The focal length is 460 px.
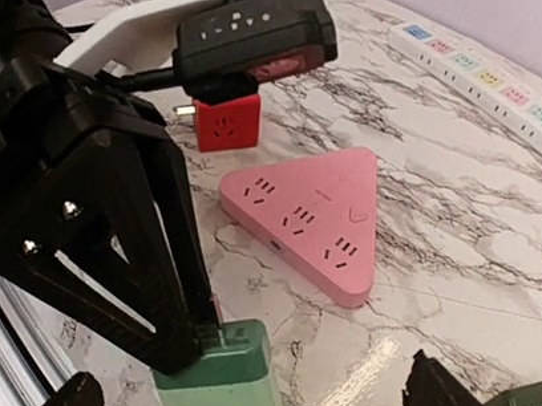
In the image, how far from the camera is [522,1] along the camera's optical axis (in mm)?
577

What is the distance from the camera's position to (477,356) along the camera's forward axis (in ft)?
1.049

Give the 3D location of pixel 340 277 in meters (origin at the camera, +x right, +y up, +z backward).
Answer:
(0.050, -0.054, -0.325)

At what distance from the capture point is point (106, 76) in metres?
0.155

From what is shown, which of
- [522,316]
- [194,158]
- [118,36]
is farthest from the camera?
[194,158]

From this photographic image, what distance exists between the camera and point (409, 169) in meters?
0.450

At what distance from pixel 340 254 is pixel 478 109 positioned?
0.326 meters

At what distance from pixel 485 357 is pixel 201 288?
0.263 metres

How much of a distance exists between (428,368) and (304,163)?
299 mm

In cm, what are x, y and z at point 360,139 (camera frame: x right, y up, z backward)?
(9.4, 6.5, -47.3)

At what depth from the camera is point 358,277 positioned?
324 mm

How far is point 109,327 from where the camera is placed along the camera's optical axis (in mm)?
141

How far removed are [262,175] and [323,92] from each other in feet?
0.637

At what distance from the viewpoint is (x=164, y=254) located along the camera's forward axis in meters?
0.139

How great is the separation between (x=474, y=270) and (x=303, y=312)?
0.159 meters

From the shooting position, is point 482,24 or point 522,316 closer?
point 522,316

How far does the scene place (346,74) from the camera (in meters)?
0.552

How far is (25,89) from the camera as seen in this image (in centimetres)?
11.1

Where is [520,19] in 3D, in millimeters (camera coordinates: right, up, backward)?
(389, 273, -595)

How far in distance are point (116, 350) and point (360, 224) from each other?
0.667ft

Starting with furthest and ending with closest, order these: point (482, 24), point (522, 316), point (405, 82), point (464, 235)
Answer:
1. point (482, 24)
2. point (405, 82)
3. point (464, 235)
4. point (522, 316)

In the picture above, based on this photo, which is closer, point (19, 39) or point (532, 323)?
point (19, 39)
